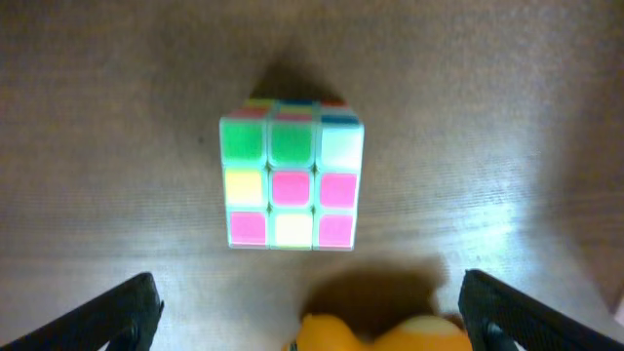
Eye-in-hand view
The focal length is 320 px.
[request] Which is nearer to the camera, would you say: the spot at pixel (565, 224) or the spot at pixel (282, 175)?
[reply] the spot at pixel (282, 175)
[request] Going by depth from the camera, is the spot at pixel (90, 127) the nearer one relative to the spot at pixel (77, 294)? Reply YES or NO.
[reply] YES
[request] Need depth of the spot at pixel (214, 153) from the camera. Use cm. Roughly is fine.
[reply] 18 centimeters
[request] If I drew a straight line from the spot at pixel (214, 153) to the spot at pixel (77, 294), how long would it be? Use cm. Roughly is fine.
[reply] 15 centimeters
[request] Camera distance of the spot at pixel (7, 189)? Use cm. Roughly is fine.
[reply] 19 centimeters
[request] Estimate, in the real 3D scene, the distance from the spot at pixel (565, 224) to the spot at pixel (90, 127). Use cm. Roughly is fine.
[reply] 30 centimeters
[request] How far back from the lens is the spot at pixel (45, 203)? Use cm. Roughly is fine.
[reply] 20 centimeters
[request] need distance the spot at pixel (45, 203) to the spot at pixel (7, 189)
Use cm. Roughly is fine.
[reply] 2 centimeters
